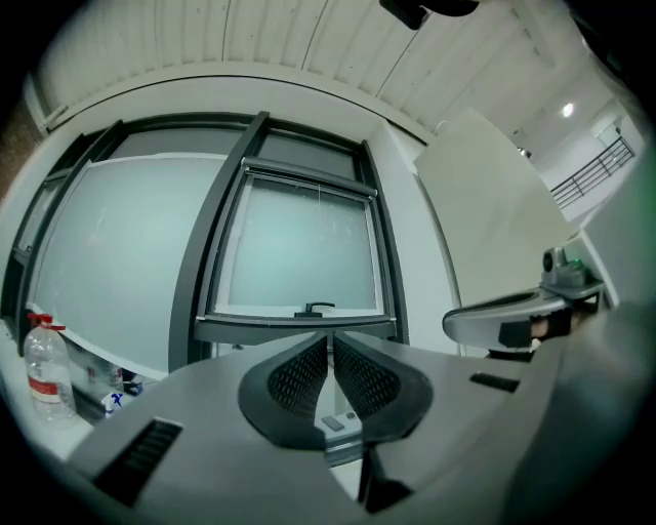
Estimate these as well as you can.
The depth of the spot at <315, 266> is 74.2 cm.
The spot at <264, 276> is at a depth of 64.4 cm.
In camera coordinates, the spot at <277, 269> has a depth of 67.3 cm.
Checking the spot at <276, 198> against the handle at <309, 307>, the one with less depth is the handle at <309, 307>.
